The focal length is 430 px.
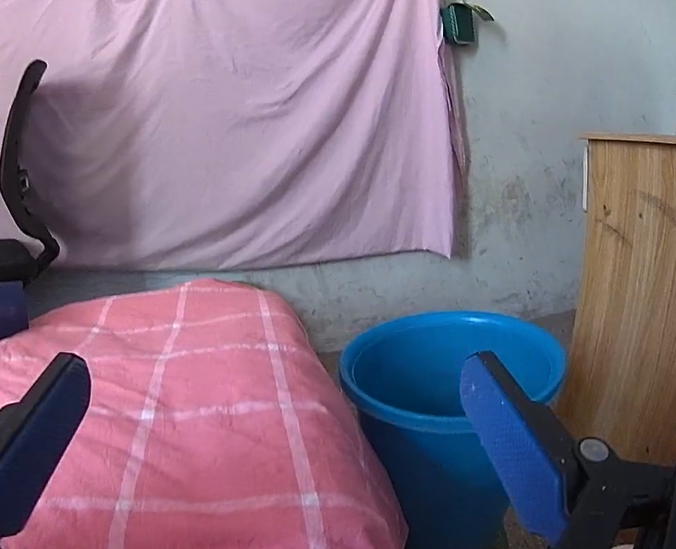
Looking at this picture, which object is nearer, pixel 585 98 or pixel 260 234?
pixel 260 234

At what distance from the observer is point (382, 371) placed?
0.564m

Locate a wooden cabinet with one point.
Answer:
(665, 294)

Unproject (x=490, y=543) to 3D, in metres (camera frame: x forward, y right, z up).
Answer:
(0.467, 0.214, -0.356)

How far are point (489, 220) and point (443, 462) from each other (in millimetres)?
1195

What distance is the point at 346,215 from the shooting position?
4.263 feet

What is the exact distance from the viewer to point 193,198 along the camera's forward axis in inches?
47.04

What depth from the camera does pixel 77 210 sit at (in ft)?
3.696

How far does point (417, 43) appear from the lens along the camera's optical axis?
46.15 inches

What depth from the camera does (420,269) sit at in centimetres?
143.7

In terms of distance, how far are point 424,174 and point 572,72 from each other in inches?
31.14

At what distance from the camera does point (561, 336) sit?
1436 millimetres

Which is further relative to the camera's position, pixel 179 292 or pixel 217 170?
pixel 217 170

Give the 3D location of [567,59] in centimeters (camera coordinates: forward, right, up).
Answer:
(133.8, 91.8, 77.8)

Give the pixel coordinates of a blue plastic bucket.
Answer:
(447,407)

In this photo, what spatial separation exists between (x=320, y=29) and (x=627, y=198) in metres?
0.968

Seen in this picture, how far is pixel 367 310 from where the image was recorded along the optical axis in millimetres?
1442

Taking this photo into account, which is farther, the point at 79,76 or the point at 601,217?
the point at 79,76

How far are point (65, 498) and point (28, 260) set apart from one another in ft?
2.968
